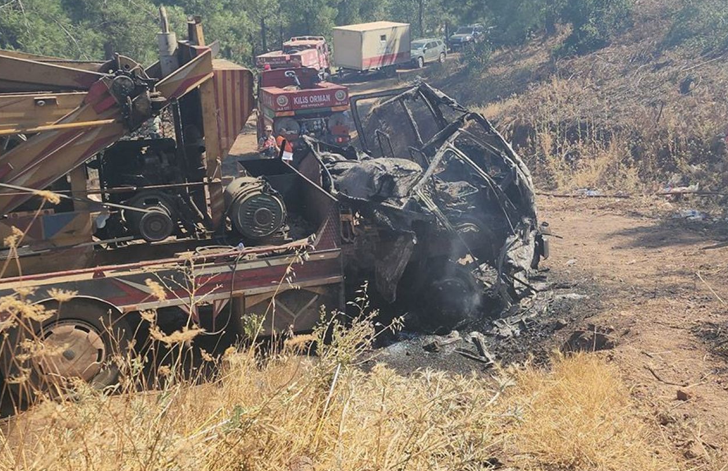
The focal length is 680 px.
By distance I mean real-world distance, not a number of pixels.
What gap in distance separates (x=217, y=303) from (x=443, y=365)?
236cm

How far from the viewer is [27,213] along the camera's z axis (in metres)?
6.57

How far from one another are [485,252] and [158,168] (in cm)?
394

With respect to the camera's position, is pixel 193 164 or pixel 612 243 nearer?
pixel 193 164

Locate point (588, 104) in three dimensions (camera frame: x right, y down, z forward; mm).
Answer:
(5724, -3333, 17448)

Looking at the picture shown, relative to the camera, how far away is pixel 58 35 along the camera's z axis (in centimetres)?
1881

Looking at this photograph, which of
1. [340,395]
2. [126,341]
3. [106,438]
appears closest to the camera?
[106,438]

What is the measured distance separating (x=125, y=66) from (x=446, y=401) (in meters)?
4.98

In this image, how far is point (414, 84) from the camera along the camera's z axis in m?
9.58

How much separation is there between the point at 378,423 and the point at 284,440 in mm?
439

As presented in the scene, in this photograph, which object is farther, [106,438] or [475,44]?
[475,44]

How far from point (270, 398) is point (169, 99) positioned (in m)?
4.65

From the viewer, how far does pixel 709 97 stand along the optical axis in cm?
1567

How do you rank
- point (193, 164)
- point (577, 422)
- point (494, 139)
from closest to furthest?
point (577, 422) < point (193, 164) < point (494, 139)

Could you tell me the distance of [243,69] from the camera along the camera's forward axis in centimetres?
732

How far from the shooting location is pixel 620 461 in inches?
166

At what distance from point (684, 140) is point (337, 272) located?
9.95 metres

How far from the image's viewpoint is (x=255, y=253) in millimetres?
6799

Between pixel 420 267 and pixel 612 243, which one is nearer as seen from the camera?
pixel 420 267

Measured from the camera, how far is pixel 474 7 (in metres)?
27.9

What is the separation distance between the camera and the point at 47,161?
628 cm

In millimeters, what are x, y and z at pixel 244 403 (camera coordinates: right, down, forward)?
(-581, 814, 3316)

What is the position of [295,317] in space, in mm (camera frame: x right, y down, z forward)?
(-717, 850, 7124)
